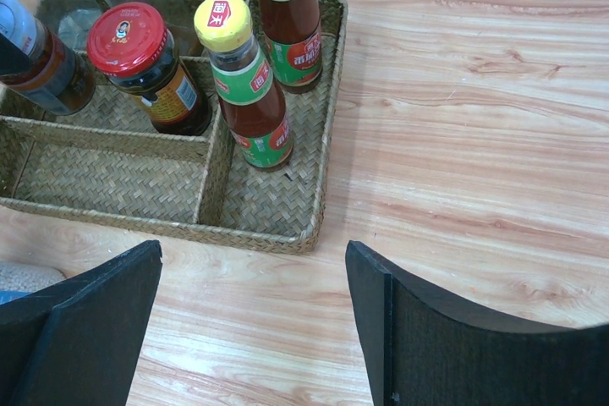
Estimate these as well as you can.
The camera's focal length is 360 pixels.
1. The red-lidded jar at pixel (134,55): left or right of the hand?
left
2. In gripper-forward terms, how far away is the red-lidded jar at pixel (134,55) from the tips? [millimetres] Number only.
180
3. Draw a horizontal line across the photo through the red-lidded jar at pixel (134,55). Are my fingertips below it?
yes
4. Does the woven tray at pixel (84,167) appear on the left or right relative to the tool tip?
left
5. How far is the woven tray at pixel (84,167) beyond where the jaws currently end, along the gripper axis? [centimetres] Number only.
21.6
